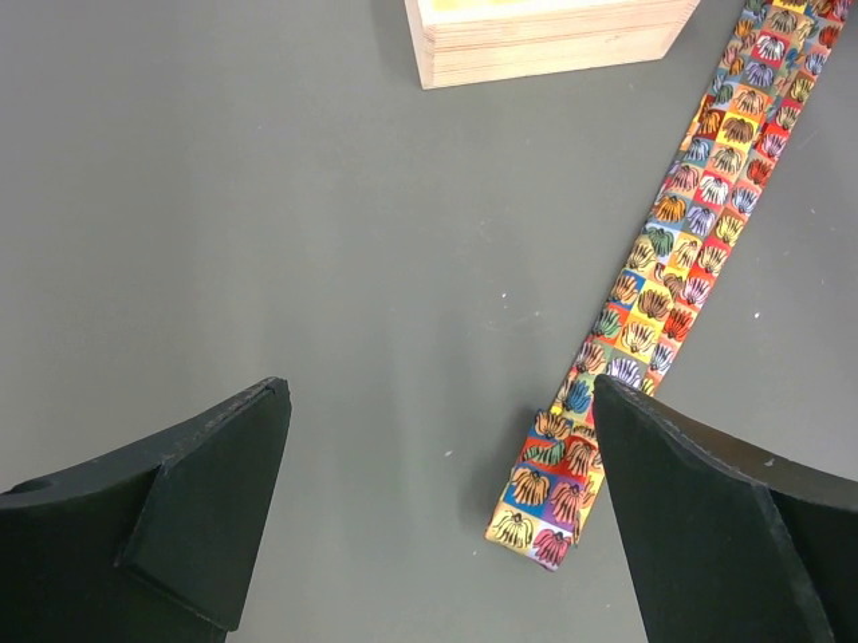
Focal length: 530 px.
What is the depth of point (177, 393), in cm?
27.8
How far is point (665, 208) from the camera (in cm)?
30.6
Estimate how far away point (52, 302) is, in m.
0.286
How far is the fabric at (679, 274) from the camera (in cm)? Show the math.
Real span ≈ 5.1 cm
Opposite edges: (632, 251), (711, 291)
Apparent span = sqrt((711 - 632)^2 + (291 - 251)^2) = 89 px
Distance from the camera = focal length * real span / apparent span = 530 * 5.1 / 89 = 30.4 cm
